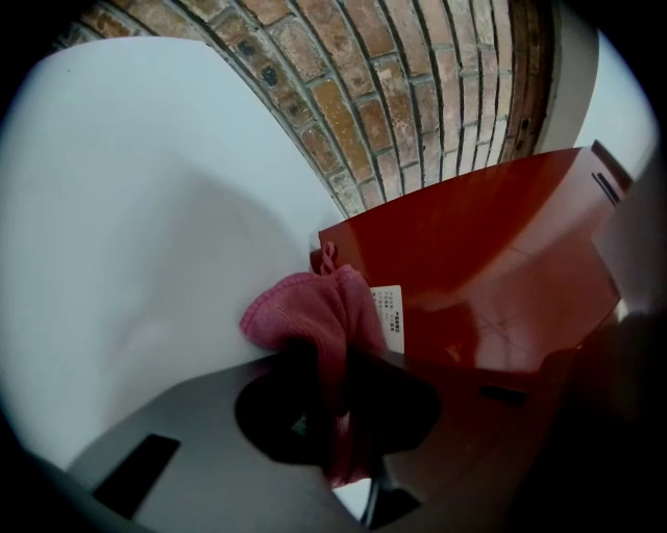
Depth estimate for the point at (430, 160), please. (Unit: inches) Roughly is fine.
12
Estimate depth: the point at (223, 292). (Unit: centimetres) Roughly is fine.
7
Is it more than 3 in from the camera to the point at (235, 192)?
yes
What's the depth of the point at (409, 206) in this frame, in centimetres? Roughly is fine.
13
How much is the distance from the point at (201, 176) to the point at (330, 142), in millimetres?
283
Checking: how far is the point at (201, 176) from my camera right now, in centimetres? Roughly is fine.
7
